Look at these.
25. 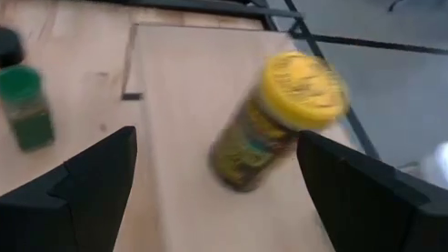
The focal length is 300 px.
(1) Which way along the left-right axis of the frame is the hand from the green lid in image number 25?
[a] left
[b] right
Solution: b
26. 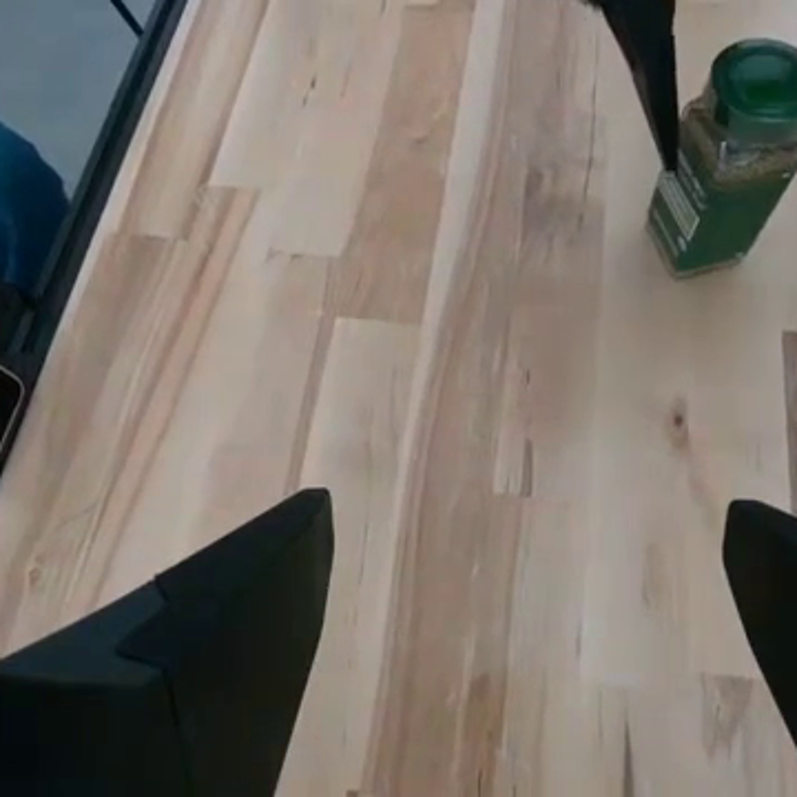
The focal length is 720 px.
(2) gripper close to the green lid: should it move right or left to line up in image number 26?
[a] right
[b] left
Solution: a
